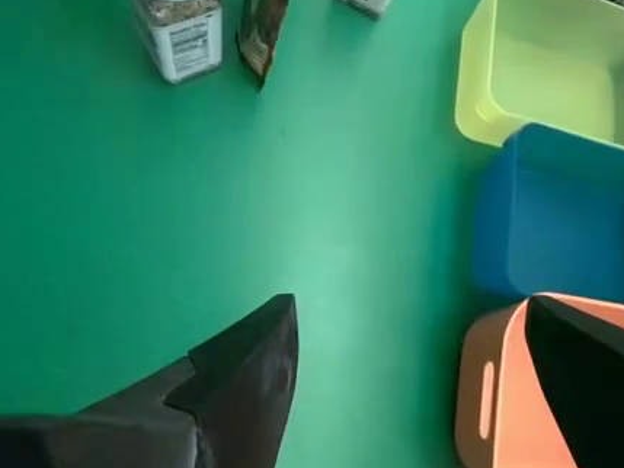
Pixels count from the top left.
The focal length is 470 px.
1. How much is the distance from the point at (563,333) to the point at (521,391)? Use cm. Leave out the unit.
31.1
2. Estimate depth: the point at (566,172). Use cm. Leave out the unit.
38.3
3. The point at (618,87) from the point at (19,365), distance? Use cm. Leave out the unit.
52.8
4. Is distance camera to the point at (521,391) smaller than 15 cm? Reply YES or NO.
NO
